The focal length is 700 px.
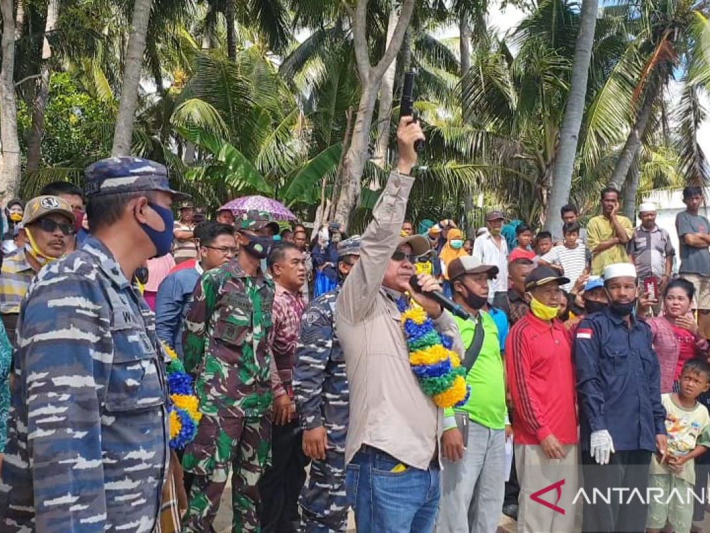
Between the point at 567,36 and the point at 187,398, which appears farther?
the point at 567,36

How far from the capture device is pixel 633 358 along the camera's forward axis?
4.89m

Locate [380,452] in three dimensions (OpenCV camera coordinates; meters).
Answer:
(0.12, 0.85, 3.18)

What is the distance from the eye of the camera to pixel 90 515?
1806mm

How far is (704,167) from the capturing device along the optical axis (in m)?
17.1

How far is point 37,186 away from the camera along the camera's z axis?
15.1 meters

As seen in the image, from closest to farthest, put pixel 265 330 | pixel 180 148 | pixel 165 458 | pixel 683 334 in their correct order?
pixel 165 458, pixel 265 330, pixel 683 334, pixel 180 148

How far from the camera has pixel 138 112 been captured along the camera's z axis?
22659mm

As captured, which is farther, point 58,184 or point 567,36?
point 567,36

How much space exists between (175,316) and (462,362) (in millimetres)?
2259

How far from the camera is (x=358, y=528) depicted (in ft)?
10.8

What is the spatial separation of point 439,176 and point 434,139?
1185 mm

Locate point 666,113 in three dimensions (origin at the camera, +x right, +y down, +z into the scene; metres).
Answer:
(8.10, -3.97, 18.09)

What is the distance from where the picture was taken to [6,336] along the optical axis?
3.28 m

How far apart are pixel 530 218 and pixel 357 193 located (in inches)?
356

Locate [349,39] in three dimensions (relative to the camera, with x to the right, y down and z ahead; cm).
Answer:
(-15, -552, 1697)

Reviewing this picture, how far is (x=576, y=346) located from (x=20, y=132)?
1565 centimetres

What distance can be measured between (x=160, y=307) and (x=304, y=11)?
11.1m

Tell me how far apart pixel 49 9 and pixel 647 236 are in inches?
582

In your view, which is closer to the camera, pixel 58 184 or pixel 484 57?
pixel 58 184

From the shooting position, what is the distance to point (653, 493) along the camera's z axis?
5.16 metres

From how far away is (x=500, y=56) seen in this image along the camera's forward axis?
1622cm

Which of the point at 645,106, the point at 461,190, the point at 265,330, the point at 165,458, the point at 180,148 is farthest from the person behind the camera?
the point at 180,148
